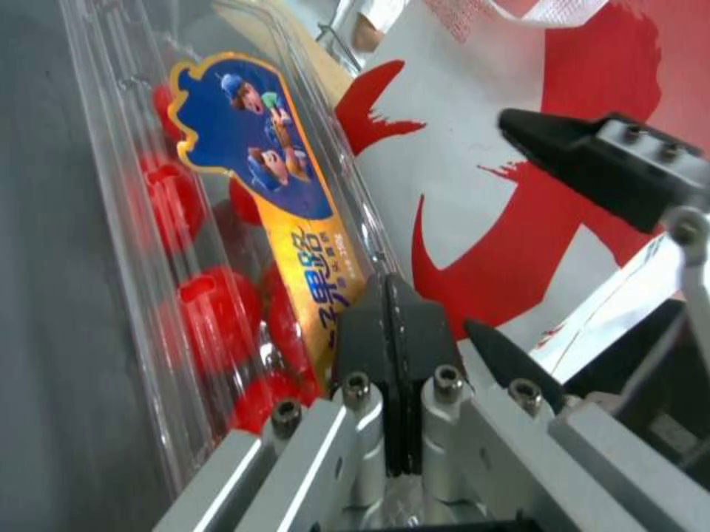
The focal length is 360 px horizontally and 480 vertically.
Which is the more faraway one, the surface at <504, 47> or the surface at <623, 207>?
The surface at <504, 47>
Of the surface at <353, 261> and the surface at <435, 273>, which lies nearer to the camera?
The surface at <353, 261>
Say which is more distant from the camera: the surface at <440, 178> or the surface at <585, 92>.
The surface at <440, 178>
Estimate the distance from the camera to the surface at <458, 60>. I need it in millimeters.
306 millimeters
